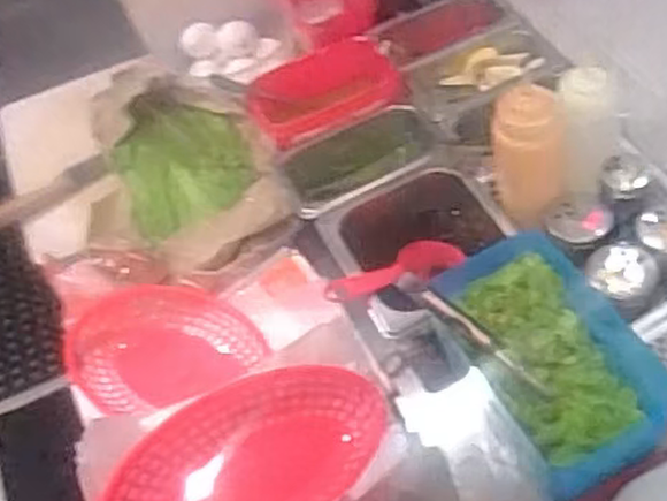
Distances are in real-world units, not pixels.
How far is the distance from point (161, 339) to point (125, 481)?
0.210 metres

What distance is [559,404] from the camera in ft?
2.357

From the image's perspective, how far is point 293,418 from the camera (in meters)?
0.735

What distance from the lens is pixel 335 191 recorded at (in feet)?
2.953

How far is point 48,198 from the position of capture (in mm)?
1067

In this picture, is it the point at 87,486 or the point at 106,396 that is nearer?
the point at 87,486

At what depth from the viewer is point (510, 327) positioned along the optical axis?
0.748m

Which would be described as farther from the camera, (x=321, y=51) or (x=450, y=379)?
(x=321, y=51)

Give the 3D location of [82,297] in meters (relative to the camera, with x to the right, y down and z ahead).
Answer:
(-0.241, 0.047, 0.915)

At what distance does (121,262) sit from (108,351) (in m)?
0.095

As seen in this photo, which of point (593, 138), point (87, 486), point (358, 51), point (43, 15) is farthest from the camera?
point (43, 15)

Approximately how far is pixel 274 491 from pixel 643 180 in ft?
1.455

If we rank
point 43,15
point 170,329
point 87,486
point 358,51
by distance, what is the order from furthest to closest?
point 43,15 → point 358,51 → point 170,329 → point 87,486

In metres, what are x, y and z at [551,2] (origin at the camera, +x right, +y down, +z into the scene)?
(0.273, -0.311, 1.067)

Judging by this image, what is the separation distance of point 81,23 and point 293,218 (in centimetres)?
92.5

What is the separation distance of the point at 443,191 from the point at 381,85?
0.526 ft

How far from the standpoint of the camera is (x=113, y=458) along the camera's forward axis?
0.699m

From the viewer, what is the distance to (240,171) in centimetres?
95.6

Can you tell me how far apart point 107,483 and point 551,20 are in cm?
73.9

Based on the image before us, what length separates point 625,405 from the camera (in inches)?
27.14

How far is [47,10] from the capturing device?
1.672 m

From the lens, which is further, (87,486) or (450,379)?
(450,379)

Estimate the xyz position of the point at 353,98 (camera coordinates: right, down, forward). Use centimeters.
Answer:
(2.5, -16.9, 98.6)
